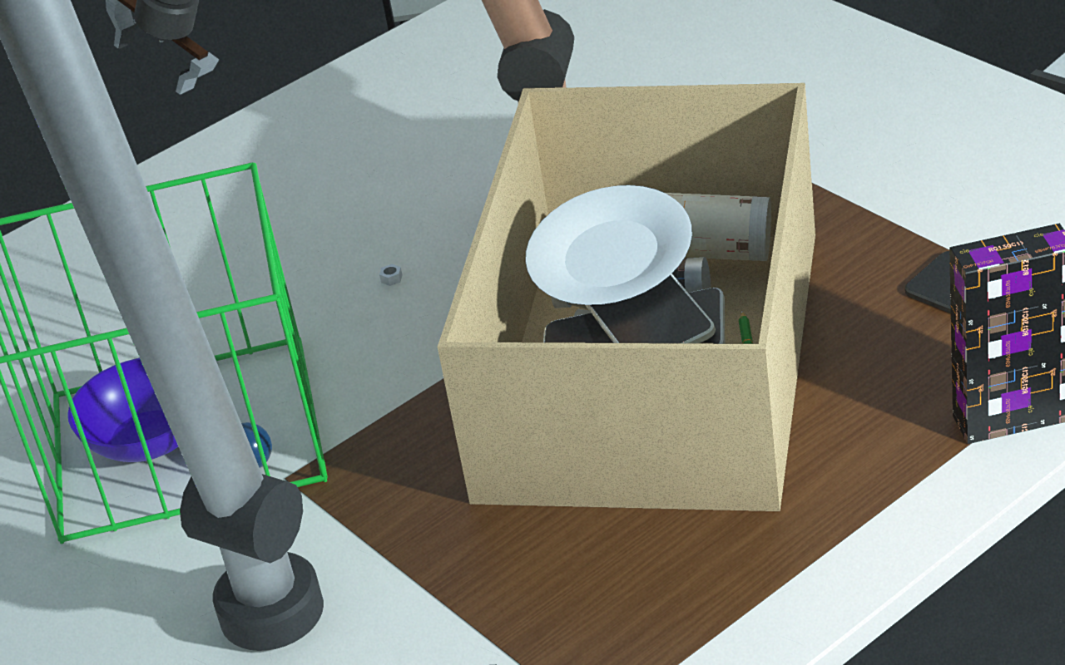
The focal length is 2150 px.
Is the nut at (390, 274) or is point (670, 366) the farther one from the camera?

The nut at (390, 274)

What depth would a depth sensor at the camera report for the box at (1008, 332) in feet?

5.6 ft

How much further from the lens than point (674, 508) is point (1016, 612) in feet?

2.3 ft

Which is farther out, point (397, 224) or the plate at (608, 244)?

Point (397, 224)

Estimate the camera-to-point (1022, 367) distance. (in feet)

5.7 ft

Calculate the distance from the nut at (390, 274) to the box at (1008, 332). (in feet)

2.1 ft

